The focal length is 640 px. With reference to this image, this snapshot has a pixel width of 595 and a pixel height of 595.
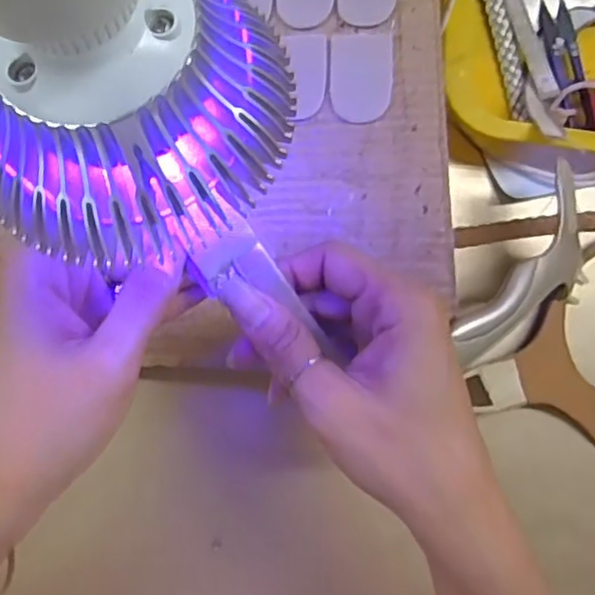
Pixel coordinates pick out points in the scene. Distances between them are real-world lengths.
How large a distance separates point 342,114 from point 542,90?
0.536ft

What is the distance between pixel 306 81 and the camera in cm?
34.1

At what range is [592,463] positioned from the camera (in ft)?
1.440

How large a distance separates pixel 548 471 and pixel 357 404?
0.225 metres

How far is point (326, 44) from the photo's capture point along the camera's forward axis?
0.336 meters

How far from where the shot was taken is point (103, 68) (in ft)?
0.405

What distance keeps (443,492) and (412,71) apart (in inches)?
7.99

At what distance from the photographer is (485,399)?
0.403 m

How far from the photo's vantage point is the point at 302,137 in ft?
1.139

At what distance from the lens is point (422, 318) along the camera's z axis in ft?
0.845

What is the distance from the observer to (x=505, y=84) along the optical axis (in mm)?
437

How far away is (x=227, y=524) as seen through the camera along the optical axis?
1.352 feet

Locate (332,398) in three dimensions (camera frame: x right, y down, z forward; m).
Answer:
(0.011, 0.034, 0.262)

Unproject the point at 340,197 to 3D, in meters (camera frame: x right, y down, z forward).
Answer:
(0.022, -0.057, 0.348)

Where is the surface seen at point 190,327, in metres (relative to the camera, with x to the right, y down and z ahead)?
(-0.062, 0.013, 0.367)
